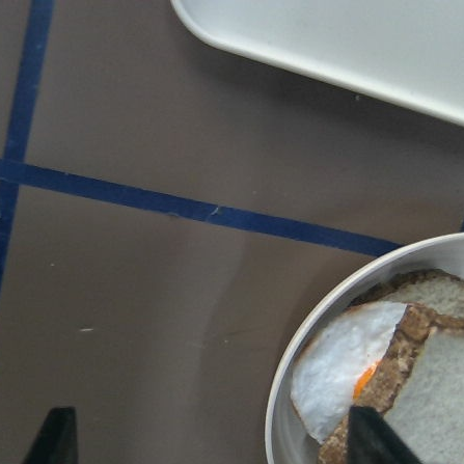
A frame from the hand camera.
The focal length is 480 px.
> What's the remaining forward stroke to the egg?
[1] 0.068 m
[2] 0.260 m
[3] 0.133 m
[4] 0.034 m
1
> Need to know: does aligning with the egg require a leftward move of the jaws?
[1] No
[2] Yes
1
